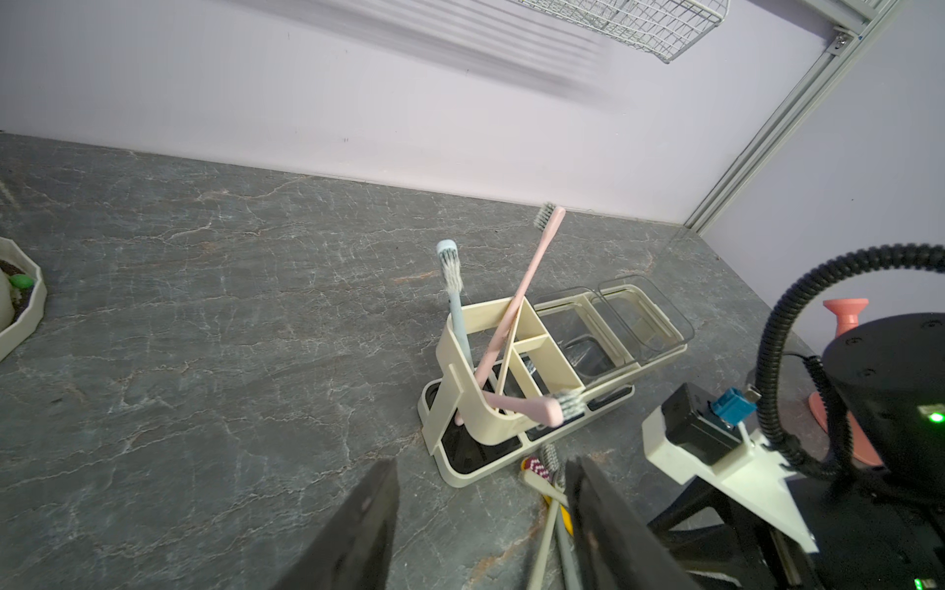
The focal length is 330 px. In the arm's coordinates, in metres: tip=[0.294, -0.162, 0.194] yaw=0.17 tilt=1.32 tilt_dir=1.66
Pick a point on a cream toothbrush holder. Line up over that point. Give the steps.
Cream toothbrush holder: at (460, 378)
Spot straight below the gripper: below the picture
Error right in the picture ≈ 0.014 m
Error up in the picture ≈ 0.084 m
Picture right, in the arm's axes = (cos(yaw), sin(yaw)) = (cos(0.17), sin(0.17)) = (0.986, 0.169)
Picture up, in the arm's axes = (-sin(yaw), cos(yaw)) = (-0.169, 0.986)
Move = error right · picture right + error up · picture up = 0.014 · (0.986, 0.169) + 0.084 · (-0.169, 0.986) = (0.000, 0.085) m
Goal = tip + move = (0.294, -0.162) + (0.000, 0.085) = (0.294, -0.077) m
Distance to move = √(0.000² + 0.085²) = 0.085 m
Lined up before the move (within 0.02 m)? 0.085 ≥ 0.02, so no
